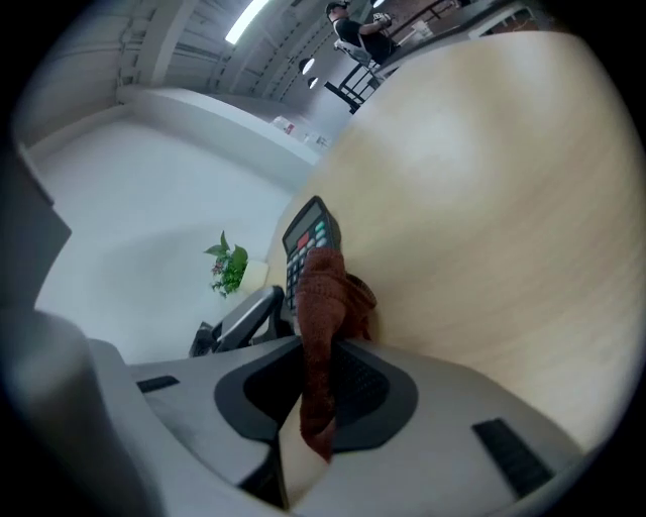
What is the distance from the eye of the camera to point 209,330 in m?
0.15

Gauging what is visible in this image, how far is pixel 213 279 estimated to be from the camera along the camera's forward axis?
0.43 meters

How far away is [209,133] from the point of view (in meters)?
0.82

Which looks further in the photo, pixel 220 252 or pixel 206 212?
pixel 206 212

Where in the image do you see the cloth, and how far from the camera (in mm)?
(325, 302), 93 mm

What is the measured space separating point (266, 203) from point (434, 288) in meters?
1.03

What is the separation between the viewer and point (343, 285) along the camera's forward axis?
4.02 inches

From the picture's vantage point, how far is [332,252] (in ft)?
0.35

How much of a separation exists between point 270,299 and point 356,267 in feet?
0.31

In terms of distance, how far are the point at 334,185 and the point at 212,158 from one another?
1143mm

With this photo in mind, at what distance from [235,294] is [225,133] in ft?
3.96

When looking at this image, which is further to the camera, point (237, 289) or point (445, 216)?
point (237, 289)

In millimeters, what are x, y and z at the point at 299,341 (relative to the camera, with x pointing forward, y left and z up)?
(92, 16, -55)

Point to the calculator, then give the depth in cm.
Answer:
(306,240), 21.2 cm

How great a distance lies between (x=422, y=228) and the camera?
10.4cm

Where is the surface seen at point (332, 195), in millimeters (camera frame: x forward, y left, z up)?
(290, -19, 125)

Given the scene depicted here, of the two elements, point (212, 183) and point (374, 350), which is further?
point (212, 183)

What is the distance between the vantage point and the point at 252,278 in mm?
472

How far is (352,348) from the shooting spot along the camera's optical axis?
82 millimetres
